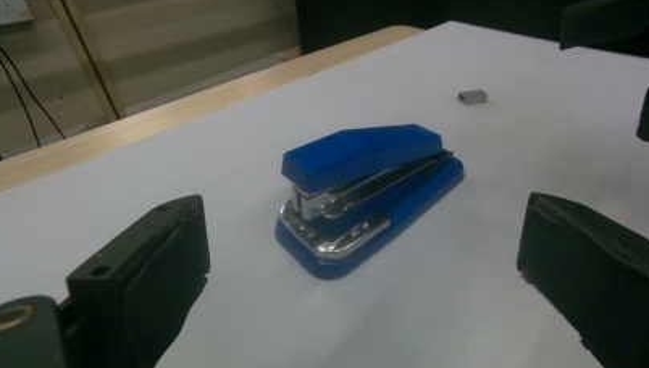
The small grey staple block at 472,96 has a depth from the camera of 32.8 centimeters.
Of the stapler at 367,191 and pixel 523,126, the more remote from the camera is pixel 523,126.
As far as I can tell, pixel 21,63 is 105.2 centimeters from the camera.
Of pixel 241,92 and pixel 630,123, the one with the larger depth is pixel 241,92.
Behind pixel 457,160, at a greater camera distance, sits pixel 170,131, by 6.8 centimeters.
Pixel 54,218 has a depth from the camera of 23.3 centimeters.
